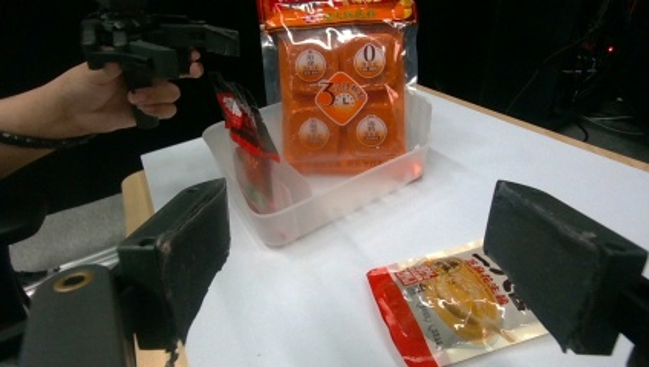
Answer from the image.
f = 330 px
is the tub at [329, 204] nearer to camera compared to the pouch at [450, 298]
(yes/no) no
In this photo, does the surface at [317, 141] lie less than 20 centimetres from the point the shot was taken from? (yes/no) no
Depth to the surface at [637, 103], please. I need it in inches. About 61.6 inches from the camera.
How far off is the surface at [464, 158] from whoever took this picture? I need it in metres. About 0.433 metres.
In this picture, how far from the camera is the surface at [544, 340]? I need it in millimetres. 232 millimetres from the camera.
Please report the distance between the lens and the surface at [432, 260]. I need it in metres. 0.293 metres.
